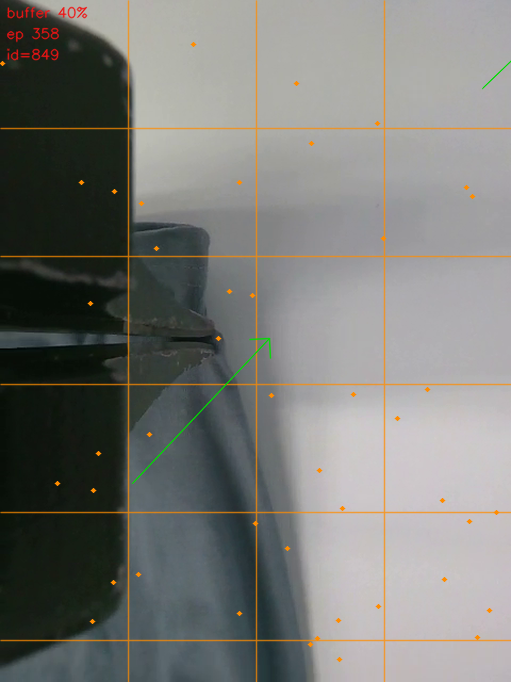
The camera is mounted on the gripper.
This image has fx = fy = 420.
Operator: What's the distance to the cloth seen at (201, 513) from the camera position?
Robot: around 6.8 inches
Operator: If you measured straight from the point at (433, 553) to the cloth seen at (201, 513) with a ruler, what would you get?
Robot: around 3.7 inches
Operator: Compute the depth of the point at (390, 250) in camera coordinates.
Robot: around 6.4 inches
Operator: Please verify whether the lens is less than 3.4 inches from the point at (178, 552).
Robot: no
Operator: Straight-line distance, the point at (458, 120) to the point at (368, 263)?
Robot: around 2.5 inches
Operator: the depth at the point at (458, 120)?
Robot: around 6.1 inches
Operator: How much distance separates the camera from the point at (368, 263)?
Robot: around 6.4 inches
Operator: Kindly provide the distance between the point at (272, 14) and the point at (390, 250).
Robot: around 4.3 inches
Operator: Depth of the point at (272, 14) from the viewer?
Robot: around 6.7 inches
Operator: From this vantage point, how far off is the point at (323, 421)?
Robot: around 6.6 inches
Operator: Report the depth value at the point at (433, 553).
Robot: around 6.4 inches
